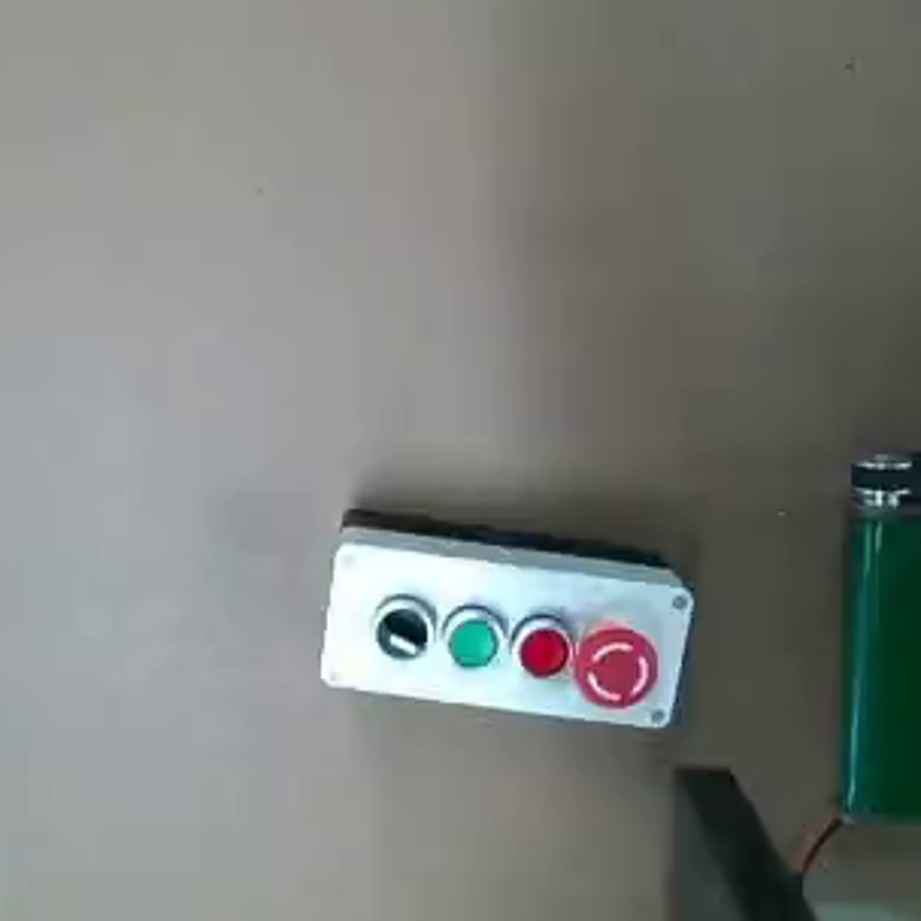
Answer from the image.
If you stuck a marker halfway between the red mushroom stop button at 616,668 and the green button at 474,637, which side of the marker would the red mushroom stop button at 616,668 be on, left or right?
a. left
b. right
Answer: b
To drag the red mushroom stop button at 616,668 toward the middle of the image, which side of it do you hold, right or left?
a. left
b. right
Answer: a
